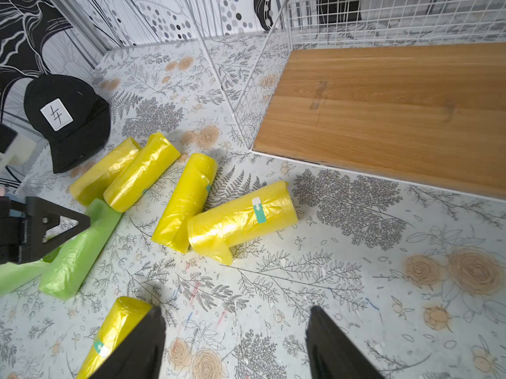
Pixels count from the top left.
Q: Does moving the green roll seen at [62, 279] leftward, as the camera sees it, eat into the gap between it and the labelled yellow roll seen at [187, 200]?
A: No.
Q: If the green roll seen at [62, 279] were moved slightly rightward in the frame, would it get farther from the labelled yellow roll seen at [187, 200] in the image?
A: No.
